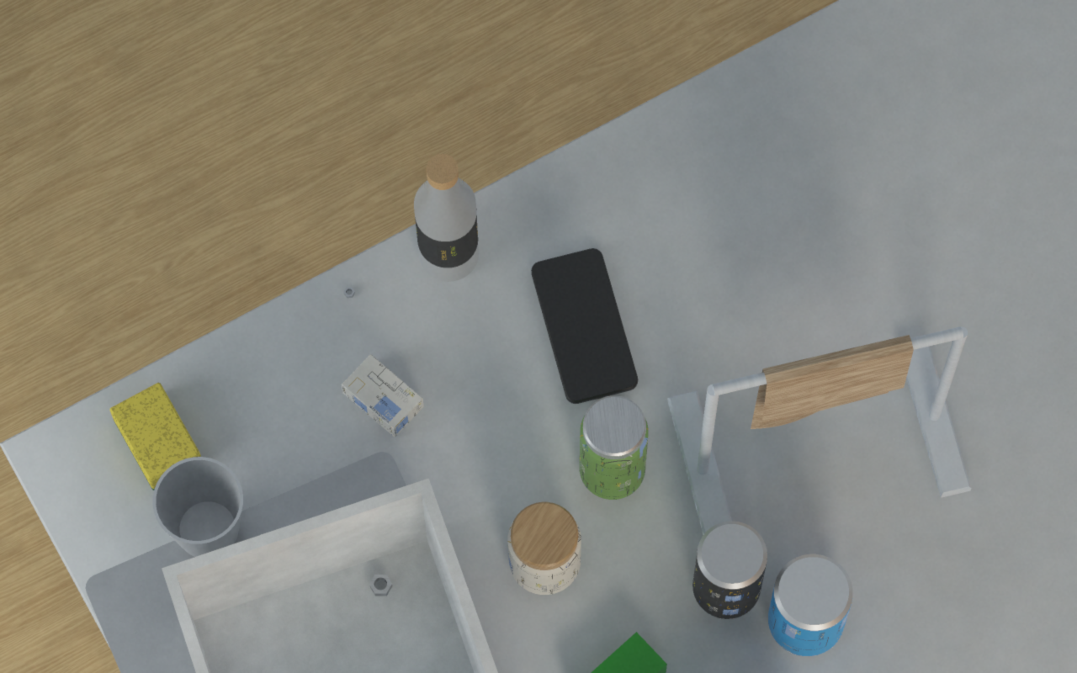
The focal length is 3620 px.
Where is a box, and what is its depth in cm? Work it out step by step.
Position in the image: (382, 395)
Opposite edges: (354, 371), (411, 419)
Apparent span = sqrt((411 - 354)^2 + (419 - 371)^2) = 75 px
True span: about 7.4 cm
Distance = focal length * true span / apparent span = 3620 * 7.4 / 75 = 357.2 cm
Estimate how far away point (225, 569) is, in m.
3.371
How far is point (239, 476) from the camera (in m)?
3.541
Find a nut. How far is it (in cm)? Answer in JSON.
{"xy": [382, 591], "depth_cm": 348.9}
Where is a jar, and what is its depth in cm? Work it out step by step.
Position in the image: (544, 548)
Opposite edges: (508, 548), (580, 548)
Apparent span = 580 - 508 = 72 px
True span: about 6.7 cm
Distance = focal length * true span / apparent span = 3620 * 6.7 / 72 = 336.9 cm
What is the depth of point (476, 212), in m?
3.506
